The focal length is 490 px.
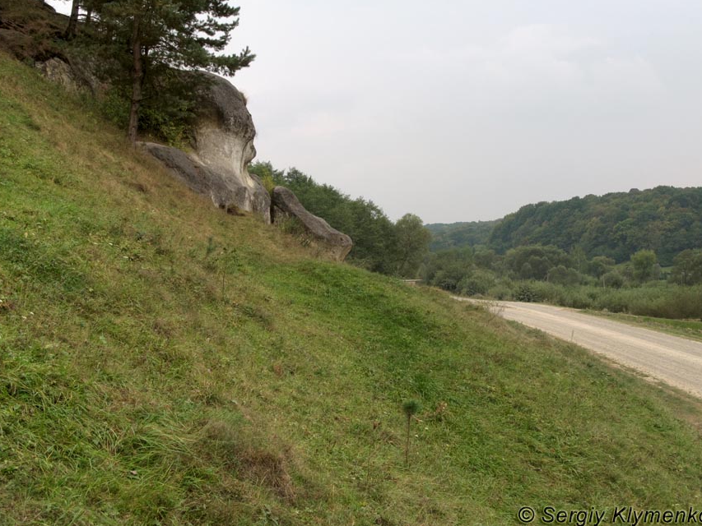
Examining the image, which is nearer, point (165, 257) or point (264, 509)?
point (264, 509)

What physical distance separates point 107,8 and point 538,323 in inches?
920

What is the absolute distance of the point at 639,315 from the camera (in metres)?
36.5

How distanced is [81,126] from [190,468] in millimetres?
15173

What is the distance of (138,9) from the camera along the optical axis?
1533 centimetres

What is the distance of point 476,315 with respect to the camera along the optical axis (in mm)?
15211

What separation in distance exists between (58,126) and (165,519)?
14.3m

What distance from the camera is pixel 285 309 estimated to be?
422 inches

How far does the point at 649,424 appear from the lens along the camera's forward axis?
29.3 ft

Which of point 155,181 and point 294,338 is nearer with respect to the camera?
point 294,338

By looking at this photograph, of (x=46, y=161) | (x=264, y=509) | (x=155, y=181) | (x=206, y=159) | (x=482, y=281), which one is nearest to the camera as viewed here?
(x=264, y=509)

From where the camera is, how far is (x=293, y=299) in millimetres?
11779

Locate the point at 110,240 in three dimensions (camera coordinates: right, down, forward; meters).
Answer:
(-4.26, -0.41, 8.84)

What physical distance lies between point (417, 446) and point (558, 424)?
2718mm

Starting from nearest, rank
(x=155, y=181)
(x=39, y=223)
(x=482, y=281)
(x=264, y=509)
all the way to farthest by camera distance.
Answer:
(x=264, y=509) → (x=39, y=223) → (x=155, y=181) → (x=482, y=281)

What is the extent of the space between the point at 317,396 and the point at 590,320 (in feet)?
86.7

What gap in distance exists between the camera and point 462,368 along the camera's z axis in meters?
9.52

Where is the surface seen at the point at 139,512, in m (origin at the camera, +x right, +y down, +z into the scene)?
(-1.43, 1.69, 3.42)

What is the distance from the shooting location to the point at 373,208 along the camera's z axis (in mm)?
55267

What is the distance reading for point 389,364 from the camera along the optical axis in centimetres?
942

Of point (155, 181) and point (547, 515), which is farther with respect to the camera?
point (155, 181)

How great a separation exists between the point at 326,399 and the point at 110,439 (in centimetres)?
346

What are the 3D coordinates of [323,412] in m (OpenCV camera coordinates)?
(-0.36, 1.99, 6.58)
